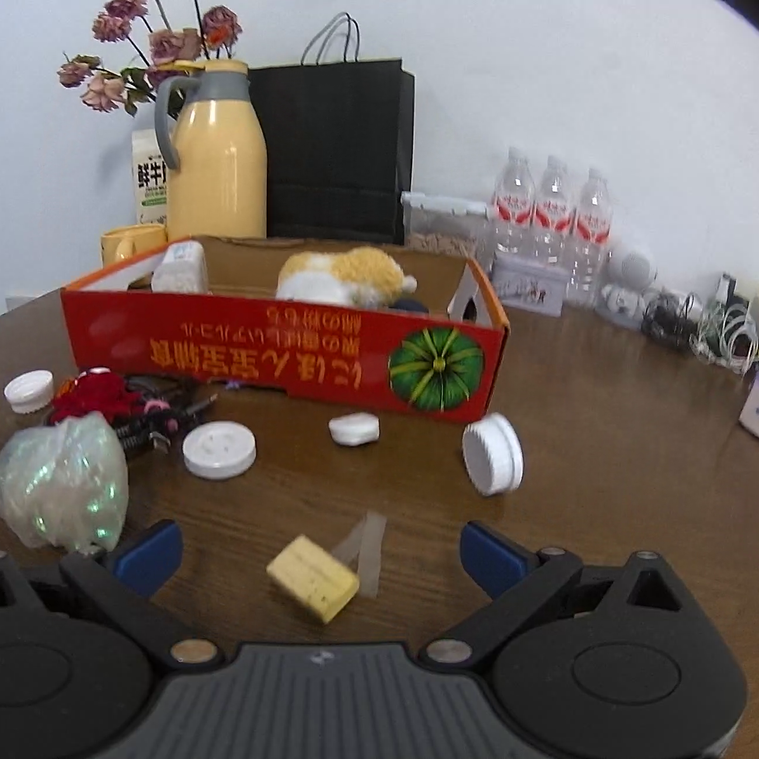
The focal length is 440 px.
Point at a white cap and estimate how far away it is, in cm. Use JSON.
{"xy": [493, 454], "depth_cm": 19.9}
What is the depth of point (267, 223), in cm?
62.0
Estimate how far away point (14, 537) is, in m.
0.17
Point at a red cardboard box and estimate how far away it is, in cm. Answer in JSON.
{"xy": [434, 365], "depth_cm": 25.7}
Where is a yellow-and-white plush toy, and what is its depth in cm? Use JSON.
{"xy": [376, 278], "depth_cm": 32.7}
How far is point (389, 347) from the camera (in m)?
0.26
